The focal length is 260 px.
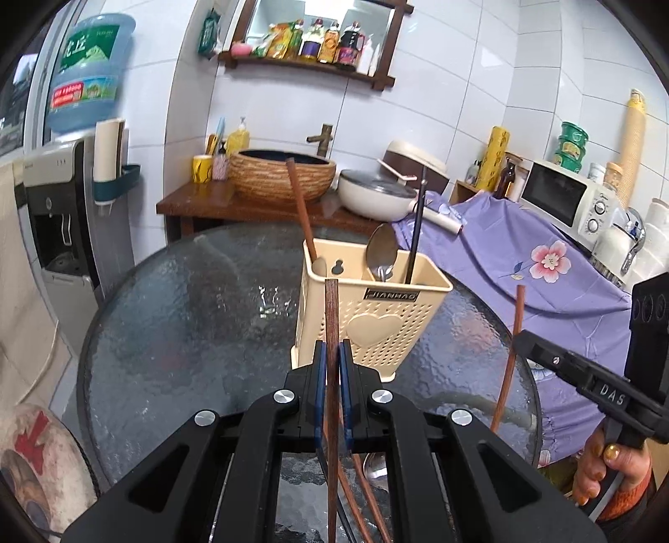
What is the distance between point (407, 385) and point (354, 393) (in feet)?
0.888

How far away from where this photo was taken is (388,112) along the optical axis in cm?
98.0

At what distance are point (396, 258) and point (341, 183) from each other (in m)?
0.616

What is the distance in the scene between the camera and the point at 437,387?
0.317 metres

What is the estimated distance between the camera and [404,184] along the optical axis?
0.856m

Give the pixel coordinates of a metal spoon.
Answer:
[381,255]

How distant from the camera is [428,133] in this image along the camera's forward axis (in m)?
1.049

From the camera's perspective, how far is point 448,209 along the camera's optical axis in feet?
2.652

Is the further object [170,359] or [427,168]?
[427,168]

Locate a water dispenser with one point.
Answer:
(63, 217)

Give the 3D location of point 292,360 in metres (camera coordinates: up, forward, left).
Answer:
(-0.100, 0.309, 0.052)

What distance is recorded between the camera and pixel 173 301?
0.343 m

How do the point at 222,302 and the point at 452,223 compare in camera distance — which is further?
the point at 452,223

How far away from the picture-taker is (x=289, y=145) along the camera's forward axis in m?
1.022

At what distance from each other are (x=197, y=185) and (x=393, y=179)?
75.5cm

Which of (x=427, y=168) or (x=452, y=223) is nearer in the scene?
(x=452, y=223)

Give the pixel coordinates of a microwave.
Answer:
[569,201]

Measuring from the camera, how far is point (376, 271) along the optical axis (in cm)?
27.3

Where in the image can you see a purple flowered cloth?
(544,259)

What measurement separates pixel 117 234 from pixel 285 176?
24.61 inches

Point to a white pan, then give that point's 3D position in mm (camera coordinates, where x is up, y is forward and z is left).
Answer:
(376, 201), at (250, 769, -133)

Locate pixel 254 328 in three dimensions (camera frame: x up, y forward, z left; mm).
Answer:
(-67, 342, 111)

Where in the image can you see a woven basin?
(282, 173)
